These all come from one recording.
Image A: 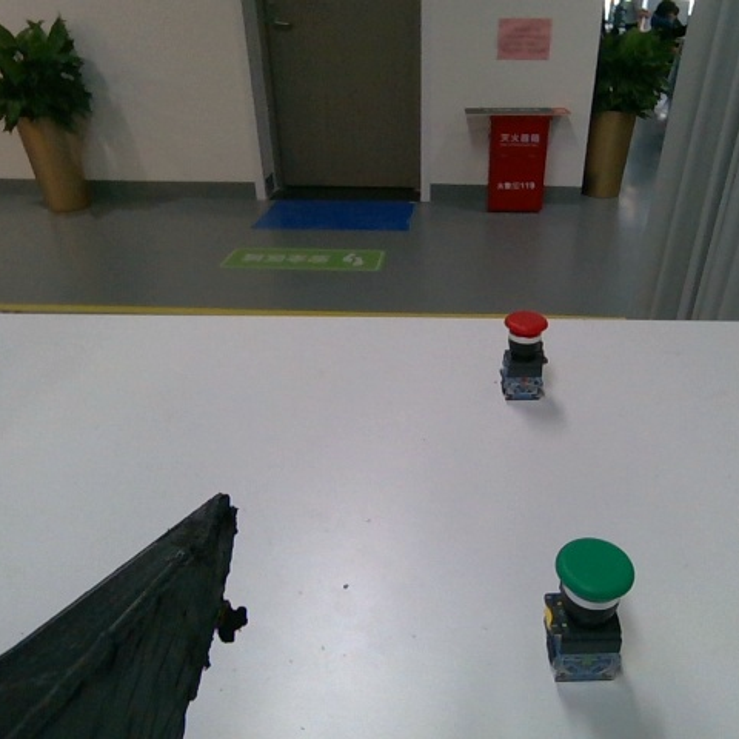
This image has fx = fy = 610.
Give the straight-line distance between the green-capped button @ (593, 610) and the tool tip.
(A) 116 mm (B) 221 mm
B
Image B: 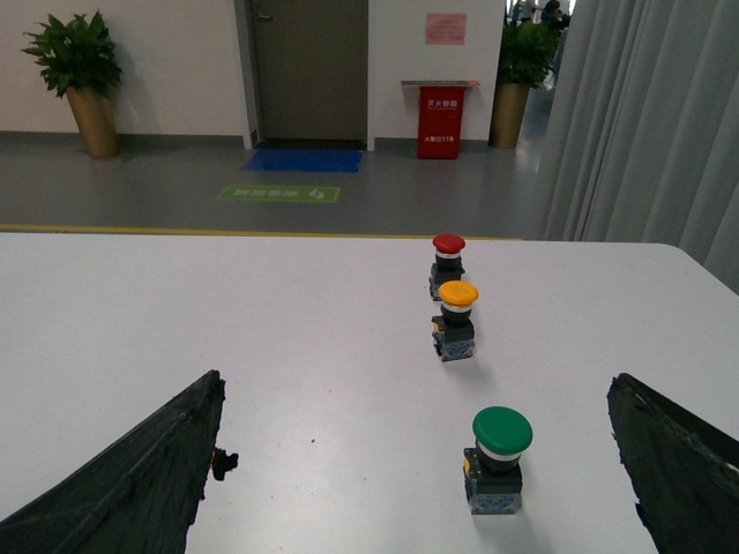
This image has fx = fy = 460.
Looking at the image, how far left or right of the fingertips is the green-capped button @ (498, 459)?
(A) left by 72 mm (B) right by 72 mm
B
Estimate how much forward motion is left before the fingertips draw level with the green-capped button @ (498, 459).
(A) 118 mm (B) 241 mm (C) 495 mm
A
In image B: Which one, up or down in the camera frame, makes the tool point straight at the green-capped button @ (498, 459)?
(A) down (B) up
A
